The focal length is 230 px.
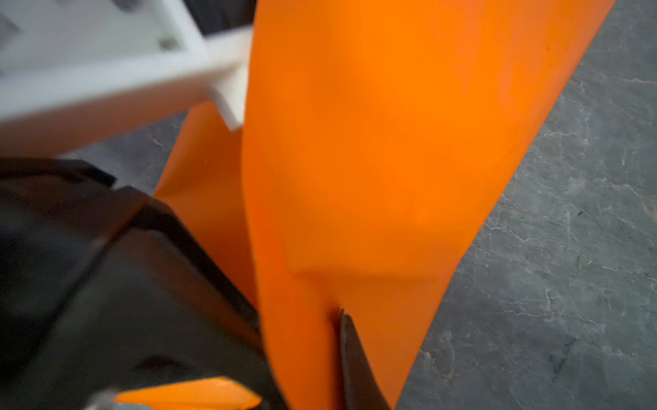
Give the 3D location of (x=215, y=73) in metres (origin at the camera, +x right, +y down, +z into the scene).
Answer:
(-0.032, -0.032, 0.063)

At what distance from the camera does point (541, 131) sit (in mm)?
210

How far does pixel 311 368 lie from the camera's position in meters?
0.066

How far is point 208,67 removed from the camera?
6.0cm

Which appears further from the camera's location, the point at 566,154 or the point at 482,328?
the point at 566,154

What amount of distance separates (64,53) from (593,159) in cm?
33.6

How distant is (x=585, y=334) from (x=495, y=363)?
0.077 metres

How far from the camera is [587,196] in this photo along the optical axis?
199 millimetres

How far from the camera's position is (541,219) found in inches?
7.43

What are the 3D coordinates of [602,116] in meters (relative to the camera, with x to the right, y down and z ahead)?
(0.262, -0.074, 0.222)

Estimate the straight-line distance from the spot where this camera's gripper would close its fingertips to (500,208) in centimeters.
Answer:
17.1

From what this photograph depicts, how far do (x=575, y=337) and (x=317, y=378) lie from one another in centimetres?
21.8

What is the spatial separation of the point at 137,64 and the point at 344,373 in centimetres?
8.9

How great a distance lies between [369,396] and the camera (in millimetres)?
57

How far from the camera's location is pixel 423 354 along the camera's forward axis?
0.507 ft

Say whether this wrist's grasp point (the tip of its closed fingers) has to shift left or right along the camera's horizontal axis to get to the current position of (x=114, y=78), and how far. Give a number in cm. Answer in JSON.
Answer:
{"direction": "left", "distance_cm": 4.6}

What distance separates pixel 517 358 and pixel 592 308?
7.6cm

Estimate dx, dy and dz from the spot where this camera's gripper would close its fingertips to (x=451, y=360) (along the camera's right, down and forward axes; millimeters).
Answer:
(82, 53, 62)

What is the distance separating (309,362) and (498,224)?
182 millimetres

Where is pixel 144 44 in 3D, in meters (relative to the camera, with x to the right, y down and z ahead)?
(-0.044, -0.033, 0.053)

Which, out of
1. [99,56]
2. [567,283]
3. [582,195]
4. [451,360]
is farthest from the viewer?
[582,195]

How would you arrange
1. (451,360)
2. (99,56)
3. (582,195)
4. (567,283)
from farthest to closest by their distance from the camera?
(582,195) > (567,283) > (451,360) > (99,56)

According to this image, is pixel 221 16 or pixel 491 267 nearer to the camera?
pixel 221 16

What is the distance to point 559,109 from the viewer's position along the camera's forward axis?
0.218 meters

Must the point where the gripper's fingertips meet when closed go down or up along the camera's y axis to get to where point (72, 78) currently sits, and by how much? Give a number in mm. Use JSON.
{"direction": "up", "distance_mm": 73}

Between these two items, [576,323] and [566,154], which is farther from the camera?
[566,154]

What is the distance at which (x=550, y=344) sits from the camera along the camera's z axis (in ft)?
0.546
